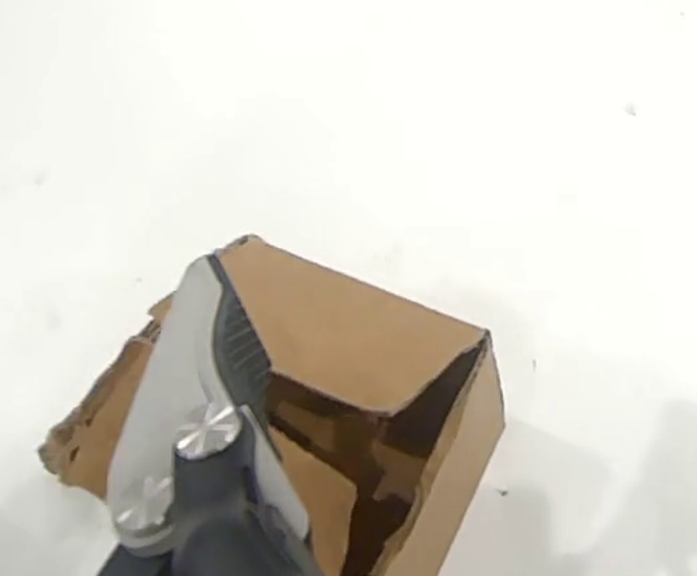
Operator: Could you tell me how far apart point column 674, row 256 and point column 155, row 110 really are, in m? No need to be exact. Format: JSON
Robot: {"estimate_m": 0.26}
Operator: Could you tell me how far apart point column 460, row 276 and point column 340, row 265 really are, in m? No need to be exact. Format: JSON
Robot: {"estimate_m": 0.05}
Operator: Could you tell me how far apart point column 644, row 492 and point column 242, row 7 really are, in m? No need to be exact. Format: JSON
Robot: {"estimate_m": 0.33}
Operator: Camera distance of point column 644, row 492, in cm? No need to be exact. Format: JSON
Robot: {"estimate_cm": 21}
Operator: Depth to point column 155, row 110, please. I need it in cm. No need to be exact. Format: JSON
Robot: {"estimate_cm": 35}
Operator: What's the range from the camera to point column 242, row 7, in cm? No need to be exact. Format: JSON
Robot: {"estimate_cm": 38}
